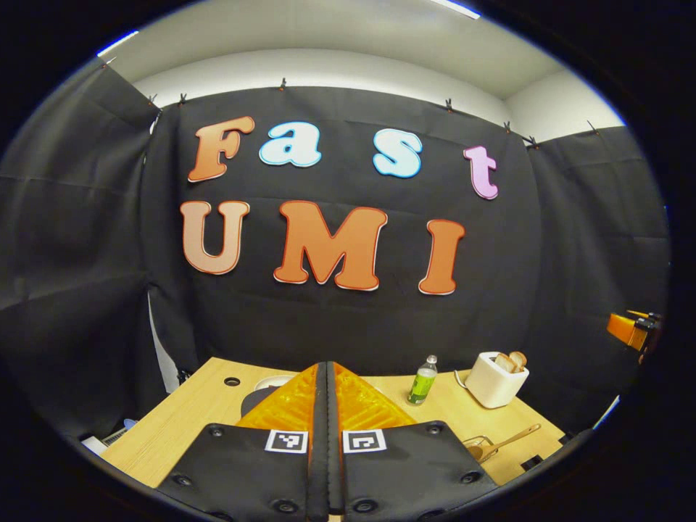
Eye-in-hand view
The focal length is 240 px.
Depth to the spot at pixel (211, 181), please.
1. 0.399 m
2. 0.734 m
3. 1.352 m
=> 2. 0.734 m
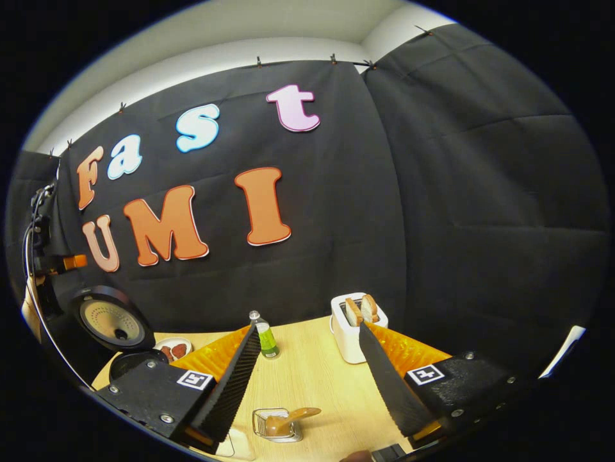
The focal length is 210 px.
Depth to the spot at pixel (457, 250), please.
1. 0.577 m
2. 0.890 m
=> 1. 0.577 m
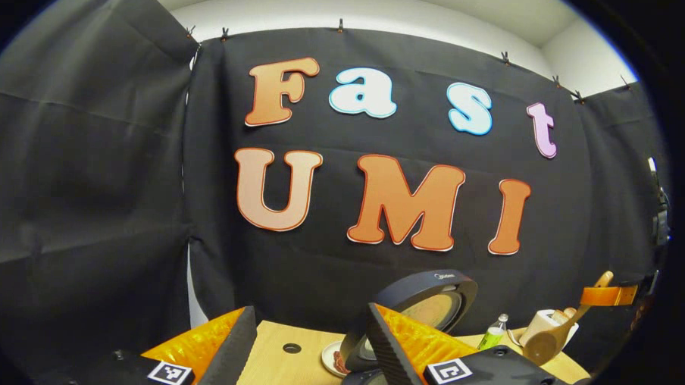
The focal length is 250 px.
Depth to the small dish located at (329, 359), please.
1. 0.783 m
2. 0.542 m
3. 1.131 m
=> 2. 0.542 m
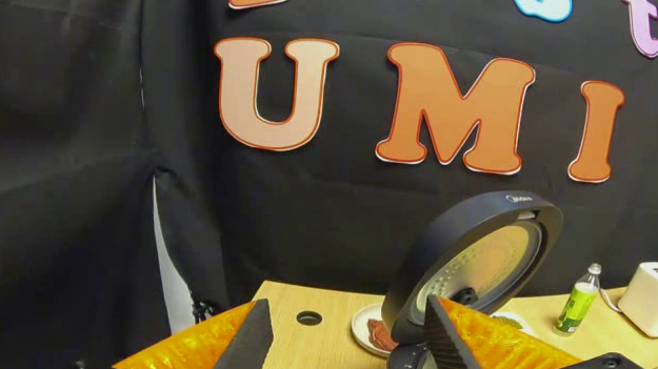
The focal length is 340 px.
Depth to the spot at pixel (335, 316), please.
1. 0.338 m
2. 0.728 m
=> 2. 0.728 m
